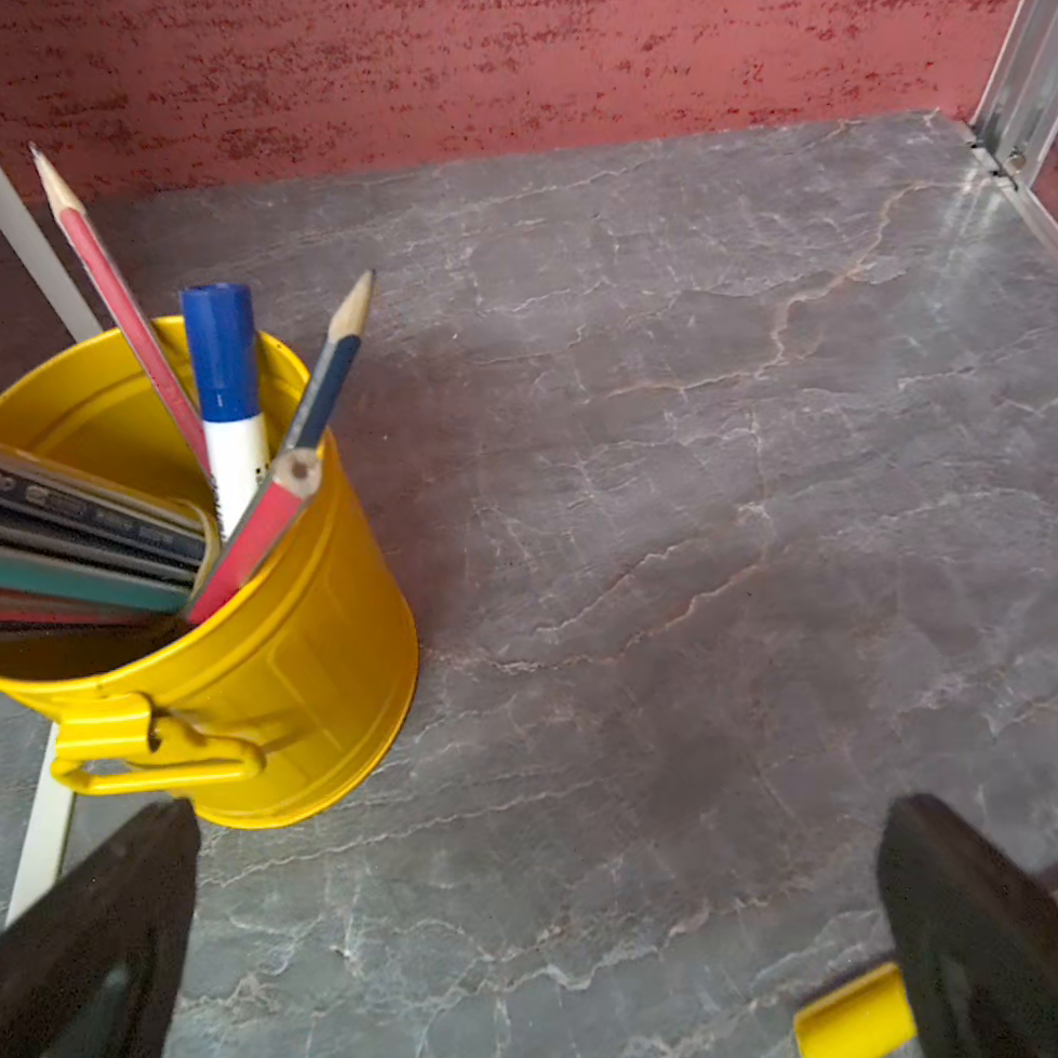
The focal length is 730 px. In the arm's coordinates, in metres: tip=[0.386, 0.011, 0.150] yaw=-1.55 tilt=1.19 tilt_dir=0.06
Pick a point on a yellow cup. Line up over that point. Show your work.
Yellow cup: pixel (249, 719)
Going straight down, the gripper lands at: (578, 987)
Error right in the image ≈ -0.072 m
Error up in the image ≈ 0.040 m
Image right, in the arm's axes = (cos(yaw), sin(yaw)) = (cos(-1.55), sin(-1.55)) = (0.021, -1.000)
Image up, in the arm's axes = (-sin(yaw), cos(yaw)) = (1.000, 0.021)
Move = error right × image right + error up × image up = -0.072 × (0.021, -1.000) + 0.040 × (1.000, 0.021) = (0.038, 0.073) m
Goal = tip + move = (0.386, 0.011) + (0.038, 0.073) = (0.424, 0.084) m
Distance to move = √(0.038² + 0.073²) = 0.082 m
Lined up before moving (within 0.02 m)? 0.082 ≥ 0.02, so no
